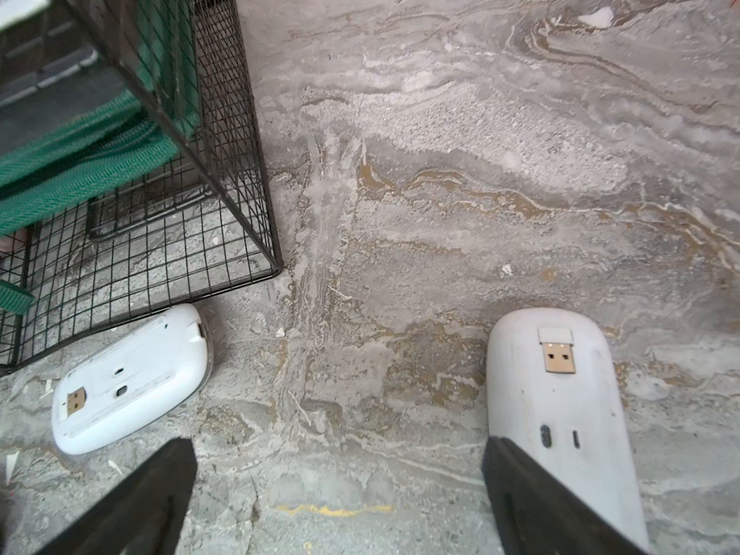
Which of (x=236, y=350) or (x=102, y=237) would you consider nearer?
(x=236, y=350)

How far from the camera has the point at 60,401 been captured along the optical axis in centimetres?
18.4

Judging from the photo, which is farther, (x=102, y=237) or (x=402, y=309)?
(x=102, y=237)

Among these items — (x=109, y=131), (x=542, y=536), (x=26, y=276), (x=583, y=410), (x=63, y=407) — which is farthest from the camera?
(x=26, y=276)

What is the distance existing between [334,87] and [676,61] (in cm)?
23.4

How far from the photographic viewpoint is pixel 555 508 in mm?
70

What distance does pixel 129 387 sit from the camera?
179 millimetres

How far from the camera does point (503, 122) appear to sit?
230 millimetres

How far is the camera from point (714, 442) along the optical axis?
163 millimetres

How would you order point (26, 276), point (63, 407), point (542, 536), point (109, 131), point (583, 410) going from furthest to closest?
point (26, 276), point (63, 407), point (583, 410), point (109, 131), point (542, 536)

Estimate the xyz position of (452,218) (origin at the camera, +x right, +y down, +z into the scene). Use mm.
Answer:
(53, -36, 213)

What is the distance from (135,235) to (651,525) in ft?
1.174

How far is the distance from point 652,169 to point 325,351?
0.223m

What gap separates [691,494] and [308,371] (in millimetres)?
191

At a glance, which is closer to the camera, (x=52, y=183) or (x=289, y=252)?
(x=52, y=183)

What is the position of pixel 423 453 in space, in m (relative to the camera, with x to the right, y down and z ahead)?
(0.028, 0.088, 0.175)

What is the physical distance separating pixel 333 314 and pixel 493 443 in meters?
0.126

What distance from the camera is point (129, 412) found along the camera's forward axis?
0.176m

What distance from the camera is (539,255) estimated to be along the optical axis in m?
0.199

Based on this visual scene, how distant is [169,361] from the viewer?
179mm

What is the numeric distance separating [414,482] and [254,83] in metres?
0.312

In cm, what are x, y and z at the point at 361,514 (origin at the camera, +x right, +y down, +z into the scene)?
(-0.6, 11.6, 16.9)

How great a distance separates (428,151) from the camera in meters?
0.231
